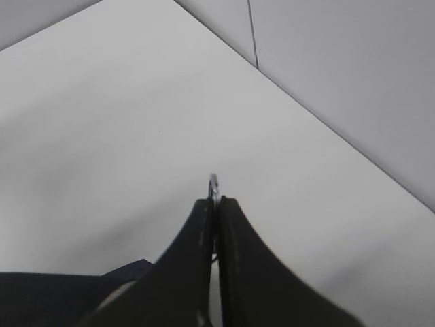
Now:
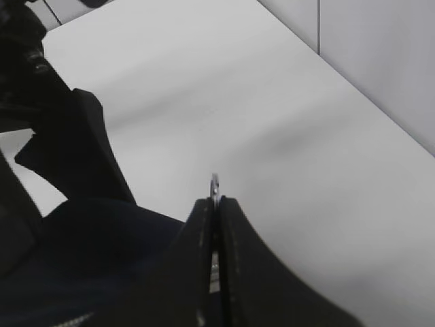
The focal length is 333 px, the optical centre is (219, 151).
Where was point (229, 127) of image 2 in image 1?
[176, 144]
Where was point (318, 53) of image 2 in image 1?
[257, 68]
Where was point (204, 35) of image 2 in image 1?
[147, 54]
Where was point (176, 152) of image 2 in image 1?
[123, 175]
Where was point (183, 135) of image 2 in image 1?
[129, 157]
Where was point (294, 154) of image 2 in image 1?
[240, 166]
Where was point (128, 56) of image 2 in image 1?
[69, 79]
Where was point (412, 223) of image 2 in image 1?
[352, 223]
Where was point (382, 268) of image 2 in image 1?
[328, 269]
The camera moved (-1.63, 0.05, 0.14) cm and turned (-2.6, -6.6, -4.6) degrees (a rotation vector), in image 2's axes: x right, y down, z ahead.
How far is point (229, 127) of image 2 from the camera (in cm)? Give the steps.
Same point in image 1: (176, 144)
Lens distortion: small
Without the rotation = (176, 144) rotated by (2.6, 6.6, 4.6) degrees = (216, 127)
Shift in x = 216 - 229 = -13 px
Pixels from centre = 216 - 219 = -3 px
Depth = (focal length * move right - pixels from centre * move ahead) / shift = (333 * (-1.63) - (-3) * 0.14) / (-13) = (-542.79 - (-0.42)) / (-13) = -542.37 / (-13) = 41.7 cm
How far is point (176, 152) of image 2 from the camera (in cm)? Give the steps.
Same point in image 1: (123, 175)
Lens distortion: small
Without the rotation = (123, 175) rotated by (2.6, 6.6, 4.6) degrees = (163, 153)
Shift in x = 163 - 176 = -13 px
Pixels from centre = 163 - 219 = -56 px
Depth = (focal length * move right - pixels from centre * move ahead) / shift = (333 * (-1.63) - (-56) * 0.14) / (-13) = (-542.79 - (-7.84)) / (-13) = -534.95 / (-13) = 41.2 cm
